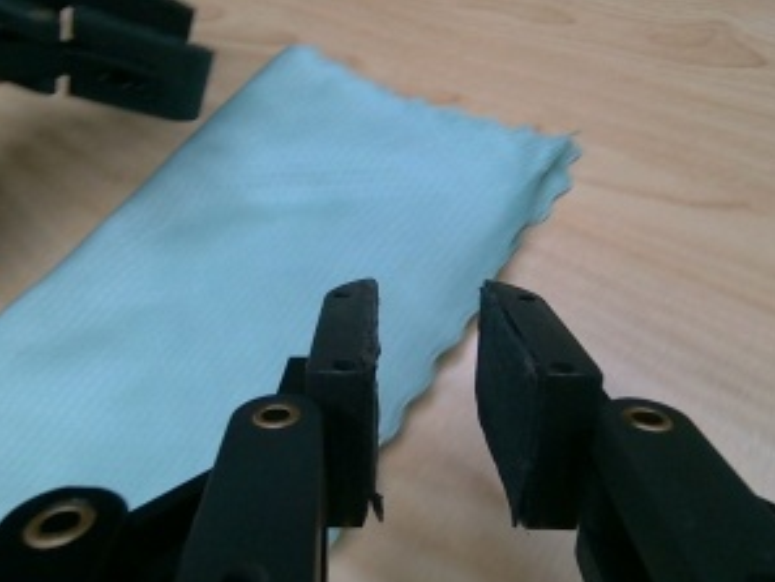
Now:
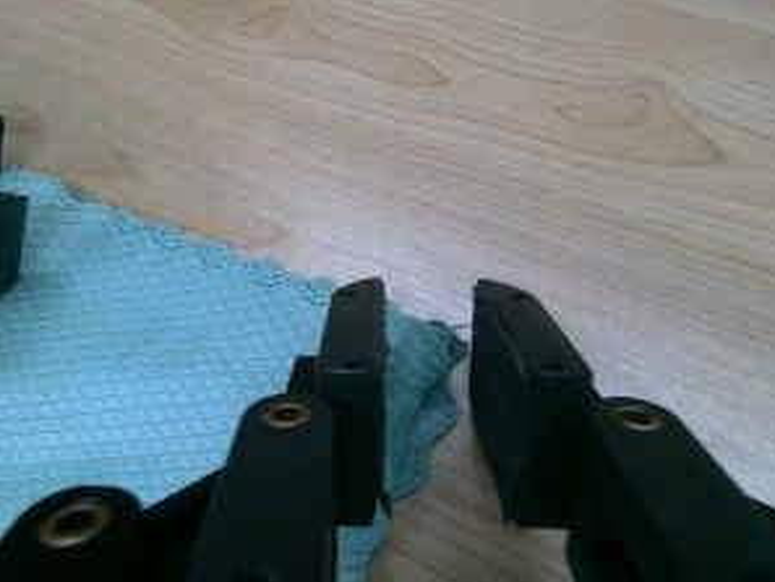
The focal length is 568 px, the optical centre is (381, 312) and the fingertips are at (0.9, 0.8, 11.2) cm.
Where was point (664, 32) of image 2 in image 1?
out of view
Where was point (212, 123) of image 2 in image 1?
[413, 41]
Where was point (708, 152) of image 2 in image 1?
[755, 60]
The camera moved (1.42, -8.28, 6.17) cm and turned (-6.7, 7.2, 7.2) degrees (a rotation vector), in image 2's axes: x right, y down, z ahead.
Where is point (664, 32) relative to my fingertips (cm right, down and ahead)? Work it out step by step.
Match in image 1: out of view, so can't triangulate
Estimated depth ≈ 14.1 cm
Right of the camera = (x - centre x) × depth / focal length = (664 - 381) × 14.1 / 568 = 7.0 cm
Down from the camera = (y - centre y) × depth / focal length = (32 - 312) × 14.1 / 568 = -7.0 cm
Offset = (right, down, depth) - fingertips = (7.0, -7.0, 14.1) - (0.9, 0.8, 11.2) = (6.1, -7.8, 2.9) cm
Between the fingers? no
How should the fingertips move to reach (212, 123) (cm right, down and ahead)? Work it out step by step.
Match in image 1: (413, 41)
Lens distortion: small
With the camera's turn undone = (413, 41) rotated by (6.7, -7.2, -7.2) degrees = (300, -45)
Shift in y = -45 - 123 = -168 px
Pixels from centre = -45 - 312 = -357 px
Depth = (focal length × move down - pixels from centre × move ahead) / shift = (568 × (-8.28) - (-357) × 6.17) / (-168) = (-4703.04 - (-2202.69)) / (-168) = -2500.35 / (-168) = 14.9 cm
Right of the camera = (x - centre x) × depth / focal length = (212 - 381) × 14.9 / 568 = -4.4 cm
Down from the camera = (y - centre y) × depth / focal length = (123 - 312) × 14.9 / 568 = -5.0 cm
Offset = (right, down, depth) - fingertips = (-4.4, -5.0, 14.9) - (0.9, 0.8, 11.2) = (-5.3, -5.8, 3.7) cm
Between the fingers? no
